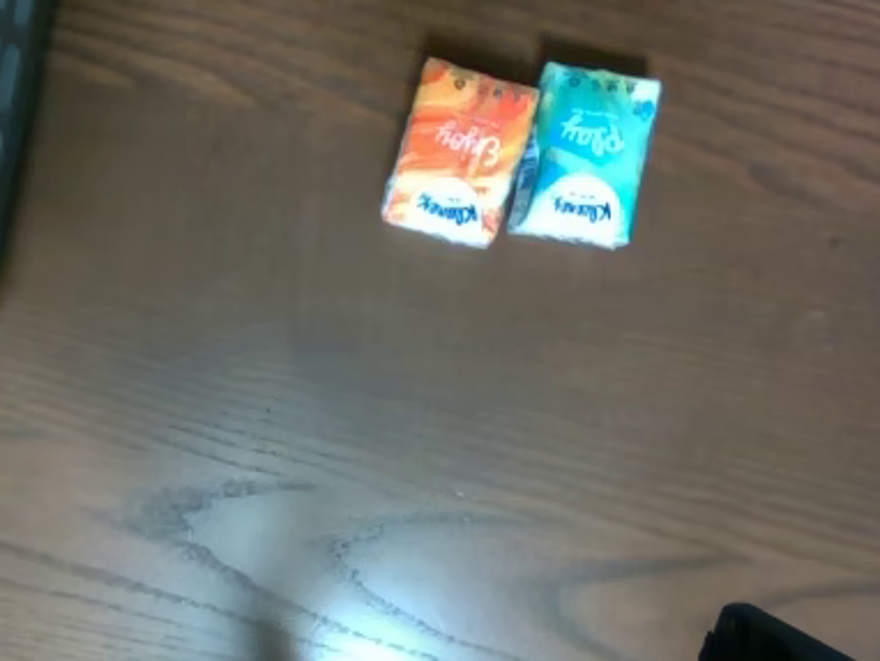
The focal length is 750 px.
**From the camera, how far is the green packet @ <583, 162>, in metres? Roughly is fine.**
0.33 m.

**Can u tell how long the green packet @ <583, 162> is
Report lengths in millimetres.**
73 mm.

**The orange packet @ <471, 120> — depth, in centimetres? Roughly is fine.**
33 cm.

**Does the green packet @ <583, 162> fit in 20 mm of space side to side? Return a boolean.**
False

